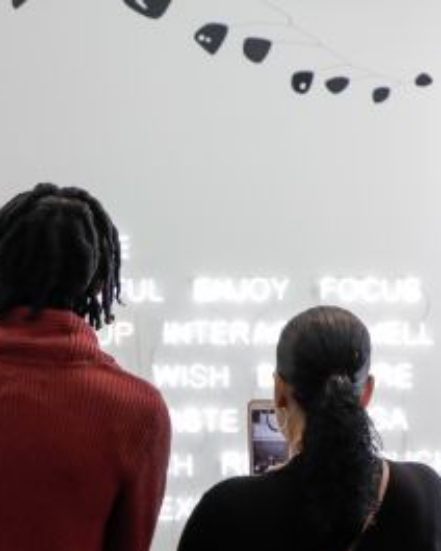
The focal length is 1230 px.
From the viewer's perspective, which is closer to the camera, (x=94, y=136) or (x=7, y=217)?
(x=7, y=217)

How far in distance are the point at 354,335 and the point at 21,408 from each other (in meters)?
0.49

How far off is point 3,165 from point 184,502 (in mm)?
2677

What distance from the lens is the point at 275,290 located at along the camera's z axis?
871cm

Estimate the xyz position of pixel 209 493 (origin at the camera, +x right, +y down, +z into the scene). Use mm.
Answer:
(-15, 298, 1668)

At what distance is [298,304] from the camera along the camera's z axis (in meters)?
8.76

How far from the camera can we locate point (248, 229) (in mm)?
8732

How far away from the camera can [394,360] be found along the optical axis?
28.7 ft

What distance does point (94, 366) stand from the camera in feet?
5.26

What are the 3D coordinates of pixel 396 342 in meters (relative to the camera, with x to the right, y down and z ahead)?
(1.23, 0.47, 8.77)

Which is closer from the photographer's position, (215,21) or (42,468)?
(42,468)

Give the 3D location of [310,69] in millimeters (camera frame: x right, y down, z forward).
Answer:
(640, -1471, 8972)

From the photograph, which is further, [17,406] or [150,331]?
[150,331]

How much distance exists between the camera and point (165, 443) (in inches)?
63.2

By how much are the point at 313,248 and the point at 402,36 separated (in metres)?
1.69

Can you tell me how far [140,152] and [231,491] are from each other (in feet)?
23.6

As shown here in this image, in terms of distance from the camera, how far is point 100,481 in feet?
5.07

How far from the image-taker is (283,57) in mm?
8961

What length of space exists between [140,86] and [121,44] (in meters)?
0.33

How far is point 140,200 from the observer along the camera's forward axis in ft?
28.5

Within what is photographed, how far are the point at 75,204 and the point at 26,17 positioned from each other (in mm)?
7429
